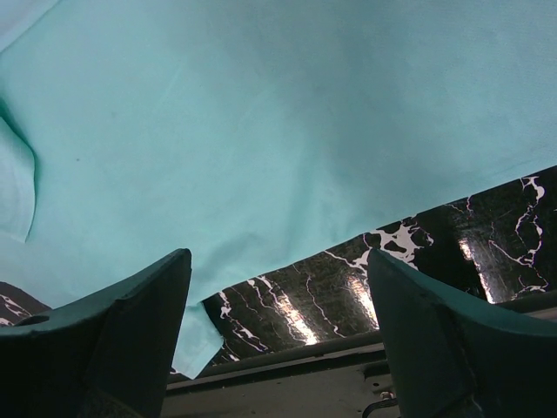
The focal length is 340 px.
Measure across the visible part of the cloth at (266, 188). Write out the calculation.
Physical size ≈ 37.8 cm
Edges: (38, 188), (486, 188)
Size in the image = 486 - 38 = 448 px
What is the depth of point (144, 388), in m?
0.099
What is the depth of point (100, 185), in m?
0.300
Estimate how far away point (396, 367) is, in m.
0.114
